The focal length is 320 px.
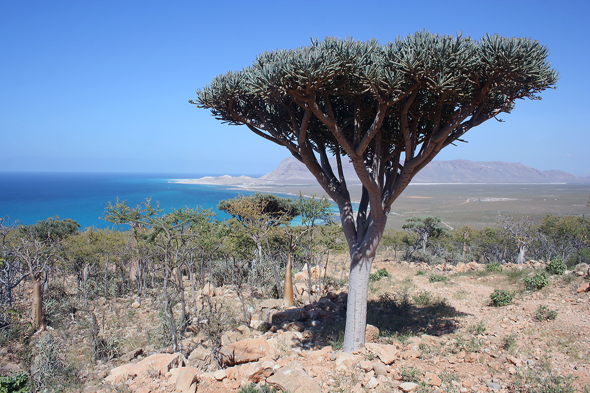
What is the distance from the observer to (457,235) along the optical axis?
28859mm

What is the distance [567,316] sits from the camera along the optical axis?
301 inches

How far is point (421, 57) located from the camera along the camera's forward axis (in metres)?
4.75

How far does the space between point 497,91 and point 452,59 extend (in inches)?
62.8

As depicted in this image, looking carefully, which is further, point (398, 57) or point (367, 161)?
point (367, 161)

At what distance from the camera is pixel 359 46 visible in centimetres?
527

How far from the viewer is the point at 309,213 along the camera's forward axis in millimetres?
14523

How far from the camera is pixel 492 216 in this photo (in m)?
61.9

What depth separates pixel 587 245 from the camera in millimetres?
22219

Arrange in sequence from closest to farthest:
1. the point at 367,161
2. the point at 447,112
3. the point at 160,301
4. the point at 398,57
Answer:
1. the point at 398,57
2. the point at 447,112
3. the point at 367,161
4. the point at 160,301

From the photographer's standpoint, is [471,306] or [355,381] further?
[471,306]

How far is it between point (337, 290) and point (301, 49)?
954 cm

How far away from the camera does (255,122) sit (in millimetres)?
6809

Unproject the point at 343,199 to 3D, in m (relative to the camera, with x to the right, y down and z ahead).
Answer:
(1.02, 0.07, 6.81)

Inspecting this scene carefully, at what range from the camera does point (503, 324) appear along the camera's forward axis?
25.1 feet

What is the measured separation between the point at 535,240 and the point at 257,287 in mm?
21873

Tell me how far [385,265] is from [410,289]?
26.0ft

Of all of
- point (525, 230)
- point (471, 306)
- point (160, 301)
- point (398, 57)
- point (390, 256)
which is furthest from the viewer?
point (390, 256)

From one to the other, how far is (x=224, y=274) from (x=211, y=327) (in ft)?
26.7

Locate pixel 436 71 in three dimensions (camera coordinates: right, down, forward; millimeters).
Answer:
(2118, -1875, 4863)

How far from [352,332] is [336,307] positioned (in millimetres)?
4026

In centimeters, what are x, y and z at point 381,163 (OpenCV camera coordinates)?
(180, -69, 671)

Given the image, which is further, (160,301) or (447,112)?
(160,301)
